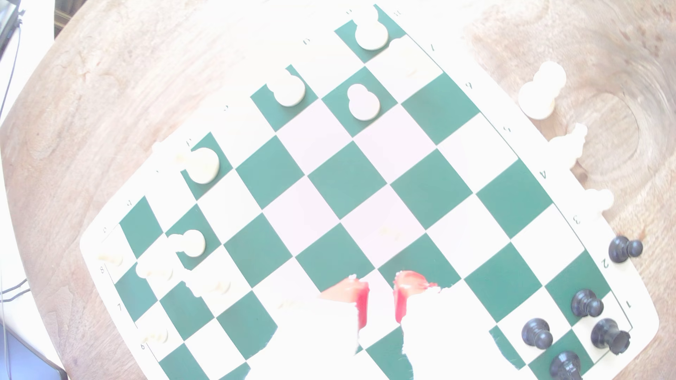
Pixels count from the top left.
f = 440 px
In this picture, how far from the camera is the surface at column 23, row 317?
I'd say 328 millimetres.
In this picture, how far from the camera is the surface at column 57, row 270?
I'd say 317 millimetres.
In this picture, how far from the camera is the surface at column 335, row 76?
I'd say 280 millimetres.
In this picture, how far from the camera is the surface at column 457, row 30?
I'd say 268 millimetres.
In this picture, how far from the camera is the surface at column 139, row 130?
I'd say 310 millimetres.
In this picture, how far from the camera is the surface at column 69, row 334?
I'd say 307 millimetres.
